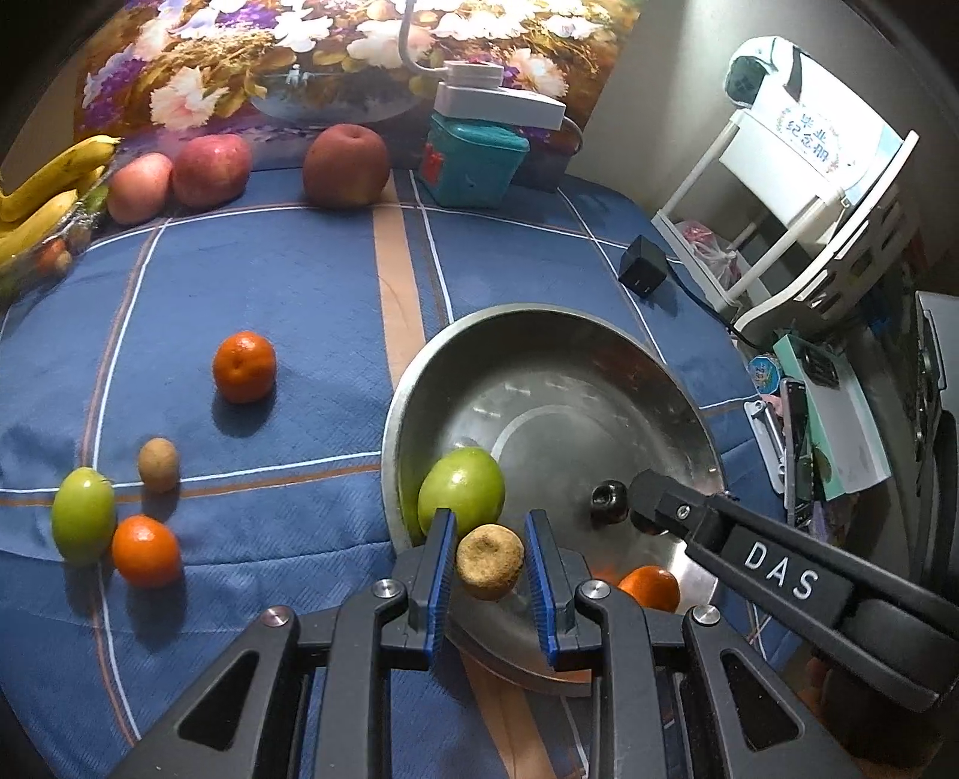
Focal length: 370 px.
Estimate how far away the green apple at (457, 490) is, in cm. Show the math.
Physical span ~ 3.8 cm
Opposite edges: (421, 487), (504, 496)
Apparent span = sqrt((504 - 421)**2 + (496 - 487)**2) = 83 px
Depth = focal length * physical span / apparent span = 370 * 3.8 / 83 = 16.9 cm
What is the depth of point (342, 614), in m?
0.066
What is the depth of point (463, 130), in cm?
24.0
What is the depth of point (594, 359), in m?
0.257
